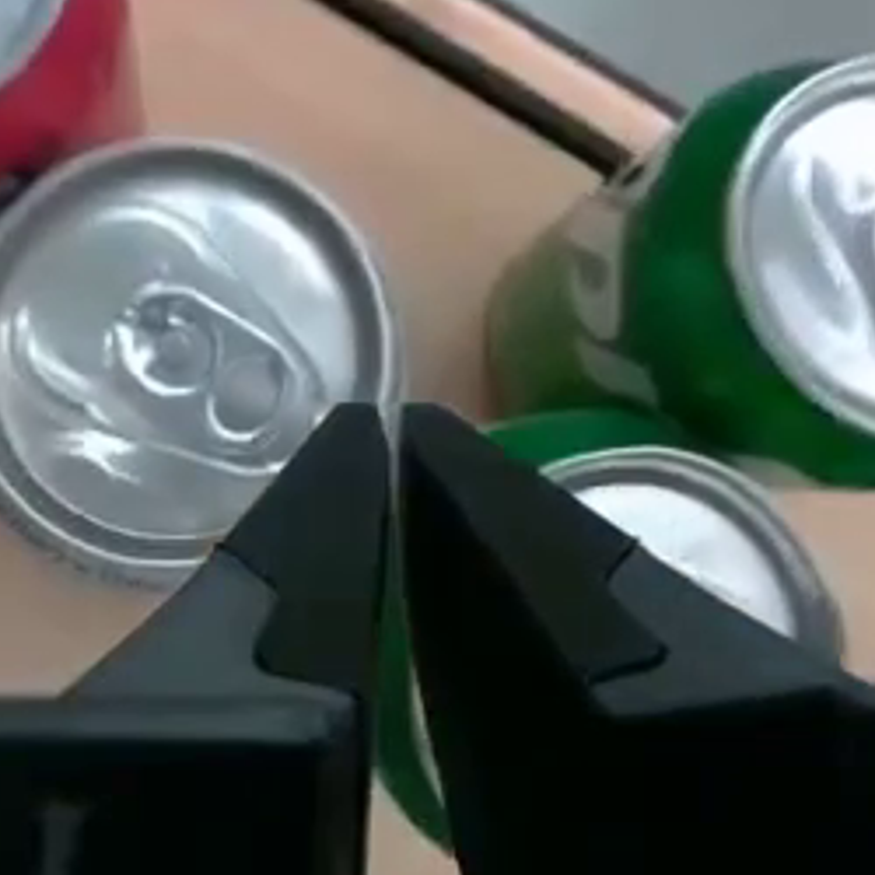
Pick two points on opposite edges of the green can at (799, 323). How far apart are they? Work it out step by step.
True size ~ 5.6 cm
Edge pixels: (799, 68), (799, 467)
Size in pixels = 467 - 68 = 399 px
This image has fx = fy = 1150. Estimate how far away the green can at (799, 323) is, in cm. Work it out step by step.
Distance from the camera = focal length * true size / size in pixels = 1150 * 5.6 / 399 = 16.1 cm
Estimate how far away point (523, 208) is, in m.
0.277
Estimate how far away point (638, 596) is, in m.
0.068
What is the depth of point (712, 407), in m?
0.161
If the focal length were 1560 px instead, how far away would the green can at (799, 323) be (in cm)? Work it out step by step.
Distance from the camera = focal length * true size / size in pixels = 1560 * 5.6 / 399 = 21.9 cm
